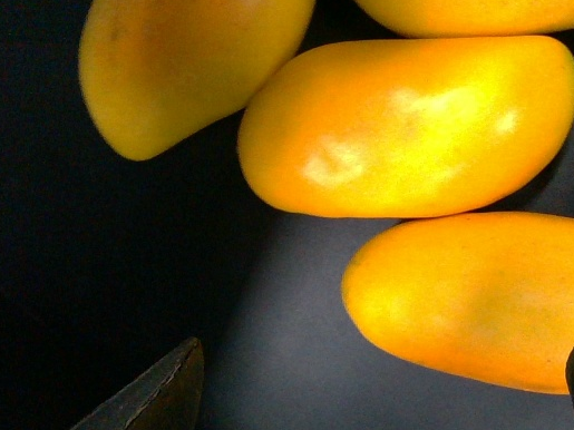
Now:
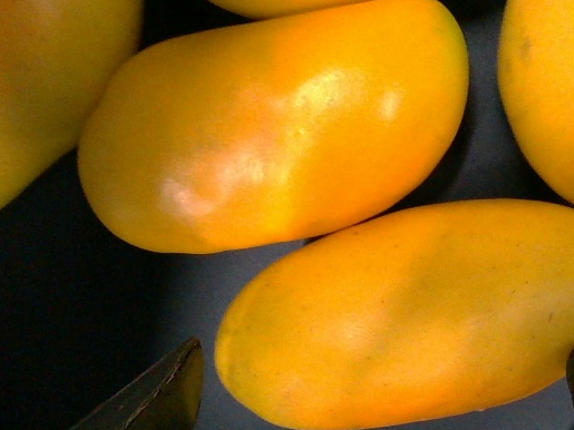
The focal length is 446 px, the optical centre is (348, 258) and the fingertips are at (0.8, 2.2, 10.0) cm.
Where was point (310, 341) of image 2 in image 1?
[410, 290]
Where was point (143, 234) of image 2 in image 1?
[279, 193]
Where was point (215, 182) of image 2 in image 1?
[355, 160]
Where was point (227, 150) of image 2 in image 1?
[371, 137]
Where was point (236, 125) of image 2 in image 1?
[383, 118]
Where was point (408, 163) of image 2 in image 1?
[512, 172]
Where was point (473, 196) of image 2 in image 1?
[556, 212]
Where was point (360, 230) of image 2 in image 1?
[470, 218]
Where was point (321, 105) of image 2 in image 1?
[456, 113]
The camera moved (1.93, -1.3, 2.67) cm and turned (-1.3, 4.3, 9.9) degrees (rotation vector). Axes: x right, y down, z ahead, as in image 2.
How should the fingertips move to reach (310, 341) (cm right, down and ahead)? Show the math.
In image 1: (410, 290)
Lens distortion: small
With the camera's turn undone = (410, 290) rotated by (1.3, -4.3, -9.9) degrees = (380, 272)
Parallax in x = 380 - 310 = 70 px
Pixels from centre = 380 - 348 = 32 px
Depth = (focal length · move right - pixels from centre · move ahead) / parallax = (446 · 1.93 - 32 · 2.67) / 70 = (860.78 - 85.44) / 70 = 775.34 / 70 = 11.1 cm
Right of the camera = (x - centre x) · depth / focal length = (310 - 348) · 11.1 / 446 = -0.9 cm
Down from the camera = (y - centre y) · depth / focal length = (341 - 258) · 11.1 / 446 = 2.1 cm
Offset = (right, down, depth) - fingertips = (-0.9, 2.1, 11.1) - (0.8, 2.2, 10.0) = (-1.7, -0.1, 1.1) cm
Between the fingers? maybe
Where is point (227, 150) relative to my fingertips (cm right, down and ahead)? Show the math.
In image 1: (371, 137)
Lens distortion: small
With the camera's turn undone = (371, 137) rotated by (1.3, -4.3, -9.9) degrees = (316, 127)
Parallax in x = 316 - 227 = 89 px
Pixels from centre = 316 - 348 = -32 px
Depth = (focal length · move right - pixels from centre · move ahead) / parallax = (446 · 1.93 - (-32) · 2.67) / 89 = (860.78 - (-85.44)) / 89 = 946.22 / 89 = 10.6 cm
Right of the camera = (x - centre x) · depth / focal length = (227 - 348) · 10.6 / 446 = -2.9 cm
Down from the camera = (y - centre y) · depth / focal length = (150 - 258) · 10.6 / 446 = -2.6 cm
Offset = (right, down, depth) - fingertips = (-2.9, -2.6, 10.6) - (0.8, 2.2, 10.0) = (-3.7, -4.8, 0.6) cm
Between the fingers? no
